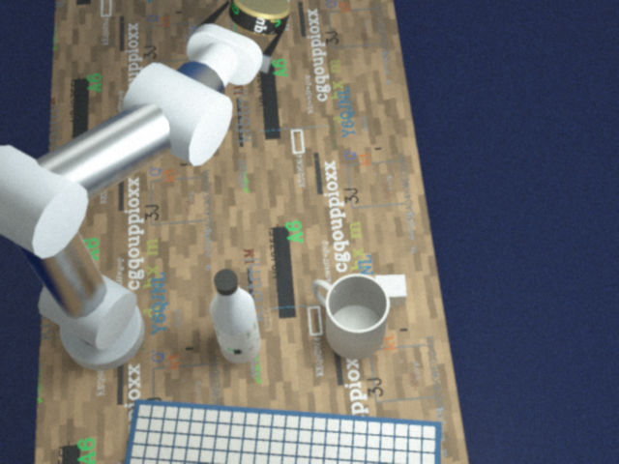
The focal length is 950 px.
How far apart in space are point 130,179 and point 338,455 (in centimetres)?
55.9

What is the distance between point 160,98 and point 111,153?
9.0cm

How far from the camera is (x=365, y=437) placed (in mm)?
1314

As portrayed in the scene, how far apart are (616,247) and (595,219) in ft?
0.27

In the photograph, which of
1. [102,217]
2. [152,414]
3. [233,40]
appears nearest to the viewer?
[233,40]

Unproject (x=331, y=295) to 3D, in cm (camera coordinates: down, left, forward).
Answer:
(8.9, -3.0, 132.9)

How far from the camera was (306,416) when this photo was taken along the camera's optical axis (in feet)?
4.37

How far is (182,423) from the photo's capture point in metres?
1.33

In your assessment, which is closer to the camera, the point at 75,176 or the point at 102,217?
the point at 75,176

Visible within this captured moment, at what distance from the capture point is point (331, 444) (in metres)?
1.31

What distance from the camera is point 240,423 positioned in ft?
4.35

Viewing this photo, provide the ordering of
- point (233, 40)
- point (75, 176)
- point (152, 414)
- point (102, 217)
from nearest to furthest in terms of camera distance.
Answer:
point (75, 176) → point (233, 40) → point (152, 414) → point (102, 217)

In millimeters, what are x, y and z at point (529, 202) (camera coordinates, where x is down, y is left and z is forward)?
(-69, -511, 2206)

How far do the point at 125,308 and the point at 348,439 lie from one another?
357 mm

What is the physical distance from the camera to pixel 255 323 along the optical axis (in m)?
1.31

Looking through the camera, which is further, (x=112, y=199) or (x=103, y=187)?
(x=112, y=199)

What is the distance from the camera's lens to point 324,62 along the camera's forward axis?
1.63 meters

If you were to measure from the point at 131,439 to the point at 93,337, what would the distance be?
0.534ft

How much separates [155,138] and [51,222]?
156 millimetres

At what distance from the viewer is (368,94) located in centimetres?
159.8

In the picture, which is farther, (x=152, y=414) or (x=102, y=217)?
(x=102, y=217)

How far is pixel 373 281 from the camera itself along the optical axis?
4.340 ft

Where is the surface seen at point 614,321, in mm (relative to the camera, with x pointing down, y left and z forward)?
(195, -665, 2068)
